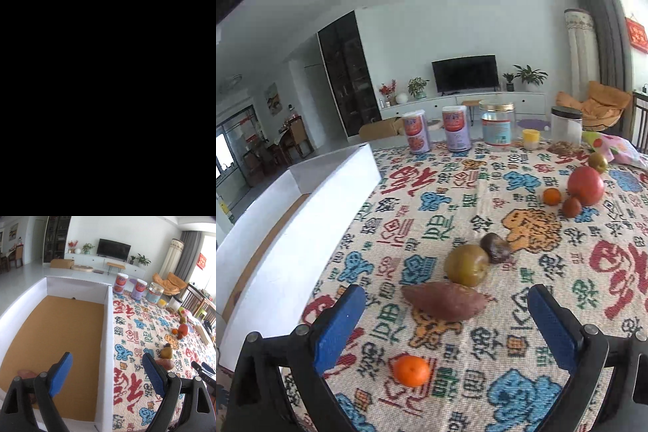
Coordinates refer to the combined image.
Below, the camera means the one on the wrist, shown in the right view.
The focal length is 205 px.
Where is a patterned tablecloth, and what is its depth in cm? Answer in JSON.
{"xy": [608, 266], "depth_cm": 19.6}
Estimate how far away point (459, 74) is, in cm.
217.5
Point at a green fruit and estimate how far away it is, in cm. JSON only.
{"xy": [467, 265], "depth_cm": 19.6}
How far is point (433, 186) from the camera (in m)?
0.390
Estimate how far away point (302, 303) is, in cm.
22.0
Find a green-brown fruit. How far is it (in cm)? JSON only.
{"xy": [597, 161], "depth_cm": 33.1}
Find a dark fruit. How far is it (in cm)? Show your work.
Position in the image: (495, 247)
Edges: (487, 234), (504, 261)
Size in the image = √((504 - 487)² + (261 - 234)²) = 32 px
Physical size ≈ 3.8 cm
Distance = focal length · physical size / size in the image = 205 · 3.8 / 32 = 24.3 cm
